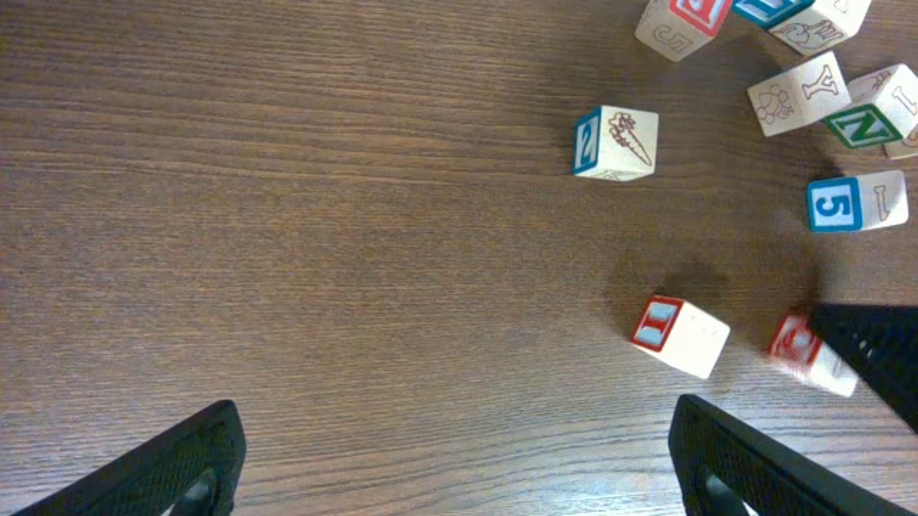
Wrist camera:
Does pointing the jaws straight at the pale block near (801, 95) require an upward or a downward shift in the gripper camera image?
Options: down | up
up
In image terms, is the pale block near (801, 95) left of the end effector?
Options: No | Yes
No
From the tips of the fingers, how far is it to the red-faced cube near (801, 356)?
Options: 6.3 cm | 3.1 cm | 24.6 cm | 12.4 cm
24.6 cm
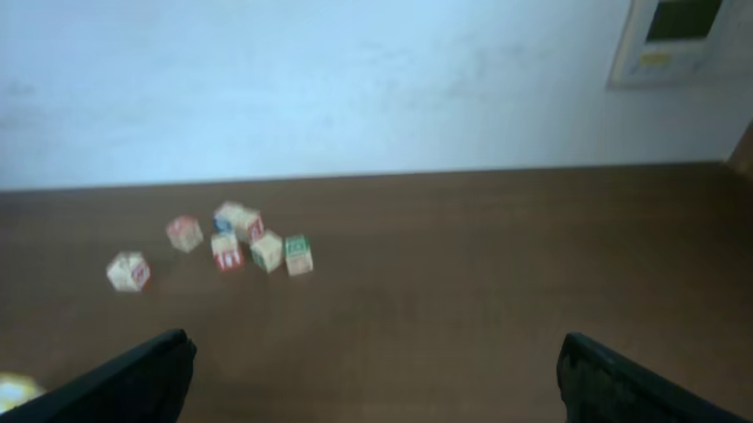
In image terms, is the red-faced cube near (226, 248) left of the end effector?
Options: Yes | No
Yes
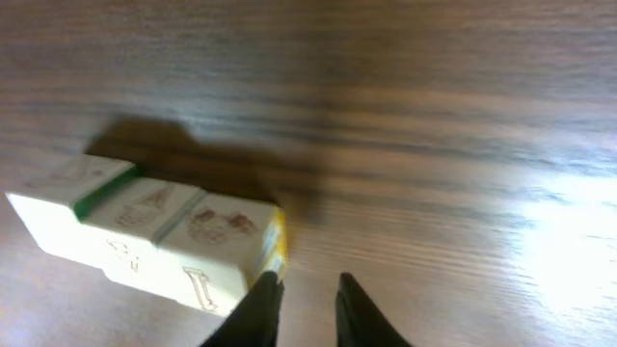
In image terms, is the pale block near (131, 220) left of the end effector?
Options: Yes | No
Yes
